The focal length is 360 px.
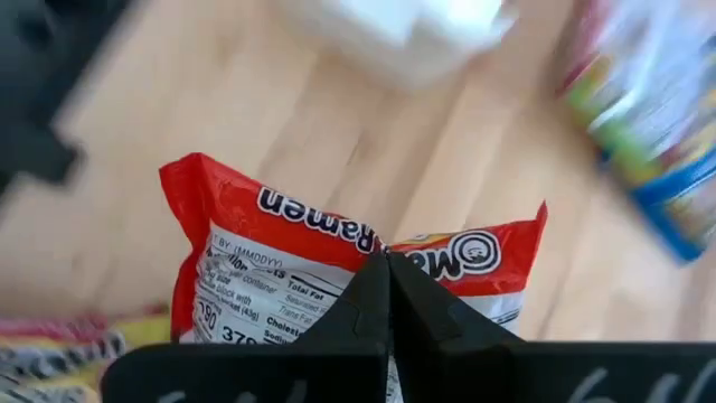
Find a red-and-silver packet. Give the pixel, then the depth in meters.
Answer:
[337, 274], 0.118 meters

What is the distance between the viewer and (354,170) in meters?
0.243

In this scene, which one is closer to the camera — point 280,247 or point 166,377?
point 166,377

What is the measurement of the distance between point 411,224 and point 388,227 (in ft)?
0.054

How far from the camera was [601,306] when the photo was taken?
28.6cm

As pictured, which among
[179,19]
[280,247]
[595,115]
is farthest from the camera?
[595,115]

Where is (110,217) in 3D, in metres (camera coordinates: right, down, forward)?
(-0.137, 0.007, 0.202)

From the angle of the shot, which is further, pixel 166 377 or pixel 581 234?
pixel 581 234

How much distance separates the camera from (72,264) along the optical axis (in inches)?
7.70

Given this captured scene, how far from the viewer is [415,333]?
0.235 feet

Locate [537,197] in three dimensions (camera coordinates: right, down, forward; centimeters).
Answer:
(14.0, -0.5, 27.7)

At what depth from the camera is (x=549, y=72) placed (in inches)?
11.38

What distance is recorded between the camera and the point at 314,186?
235 mm

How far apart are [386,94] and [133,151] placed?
6.39 inches

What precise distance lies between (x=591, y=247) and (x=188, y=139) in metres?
0.305

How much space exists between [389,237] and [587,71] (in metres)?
0.176

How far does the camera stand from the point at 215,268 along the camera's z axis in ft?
0.392

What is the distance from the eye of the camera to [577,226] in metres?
0.285
